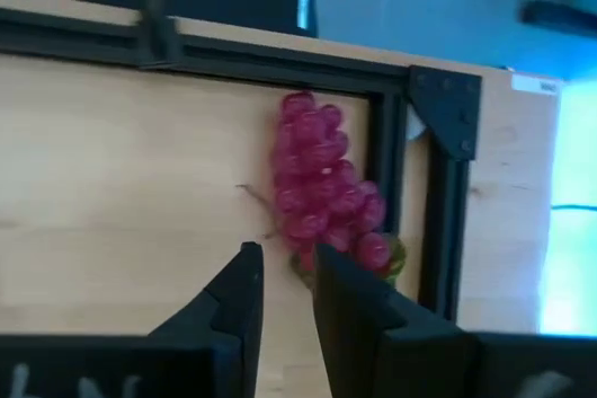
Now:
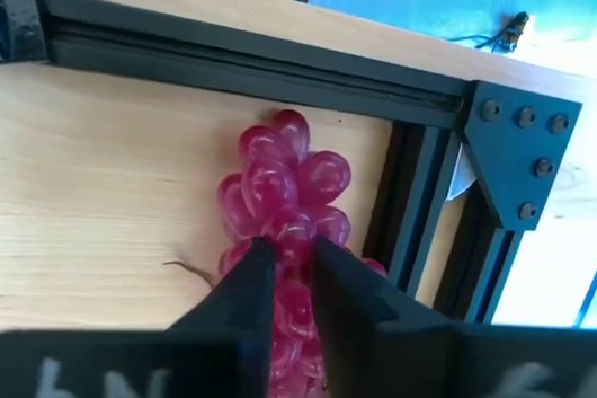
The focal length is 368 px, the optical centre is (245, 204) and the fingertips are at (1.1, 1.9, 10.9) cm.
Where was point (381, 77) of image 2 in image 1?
[354, 67]
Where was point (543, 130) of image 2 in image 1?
[460, 93]
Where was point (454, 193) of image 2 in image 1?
[412, 134]
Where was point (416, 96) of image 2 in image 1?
[376, 76]
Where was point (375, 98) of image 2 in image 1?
[352, 79]
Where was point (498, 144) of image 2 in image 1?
[432, 102]
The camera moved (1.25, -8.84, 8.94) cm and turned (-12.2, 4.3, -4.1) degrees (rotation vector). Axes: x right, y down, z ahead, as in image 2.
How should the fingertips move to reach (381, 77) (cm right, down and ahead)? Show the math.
In image 1: (354, 67)
Lens distortion: small
Corrected for the turn = (354, 67) rotated by (12.2, -4.3, 4.1) degrees = (348, -19)
Shift in y = -19 - 77 = -96 px
Pixels from centre = -19 - 204 = -223 px
Depth = (focal length * move down - pixels from centre * move ahead) / shift = (368 * (-8.84) - (-223) * 8.94) / (-96) = (-3253.12 - (-1993.62)) / (-96) = -1259.5 / (-96) = 13.1 cm
Right of the camera = (x - centre x) * depth / focal length = (381 - 245) * 13.1 / 368 = 4.8 cm
Down from the camera = (y - centre y) * depth / focal length = (77 - 204) * 13.1 / 368 = -4.5 cm
Offset = (right, down, depth) - fingertips = (4.8, -4.5, 13.1) - (1.1, 1.9, 10.9) = (3.7, -6.4, 2.2) cm
Between the fingers? no
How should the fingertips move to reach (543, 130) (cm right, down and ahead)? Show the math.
In image 1: (460, 93)
Lens distortion: small
Corrected for the turn = (460, 93) rotated by (12.2, -4.3, 4.1) degrees = (451, 23)
Shift in y = 23 - 130 = -107 px
Pixels from centre = 23 - 204 = -181 px
Depth = (focal length * move down - pixels from centre * move ahead) / shift = (368 * (-8.84) - (-181) * 8.94) / (-107) = (-3253.12 - (-1618.14)) / (-107) = -1634.98 / (-107) = 15.3 cm
Right of the camera: about 12.6 cm
Down from the camera: about -3.1 cm
Offset = (right, down, depth) - fingertips = (12.6, -3.1, 15.3) - (1.1, 1.9, 10.9) = (11.5, -5.0, 4.4) cm
Between the fingers? no
